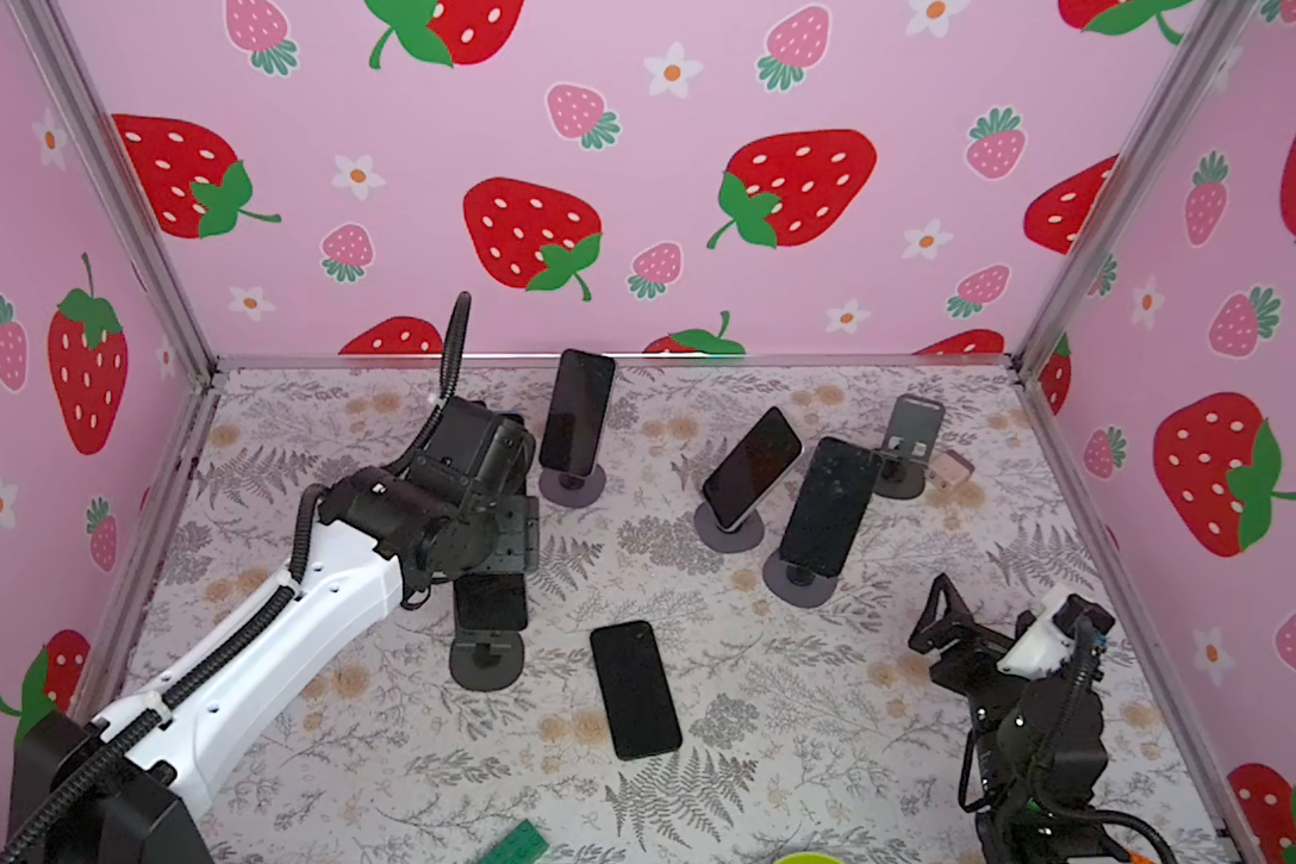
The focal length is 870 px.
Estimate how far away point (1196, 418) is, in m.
0.934
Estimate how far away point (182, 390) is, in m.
1.250
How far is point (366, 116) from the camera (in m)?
0.981
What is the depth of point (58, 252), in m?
0.978
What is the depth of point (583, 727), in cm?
90.1
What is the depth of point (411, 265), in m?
1.155
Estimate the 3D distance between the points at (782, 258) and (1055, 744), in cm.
70.1
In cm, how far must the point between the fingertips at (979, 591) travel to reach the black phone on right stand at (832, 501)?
17.1
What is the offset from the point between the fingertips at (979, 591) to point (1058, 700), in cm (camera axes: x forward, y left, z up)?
-18.5, 2.8, -5.0
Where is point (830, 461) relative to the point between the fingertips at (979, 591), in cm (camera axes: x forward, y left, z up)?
9.5, 11.5, 12.3
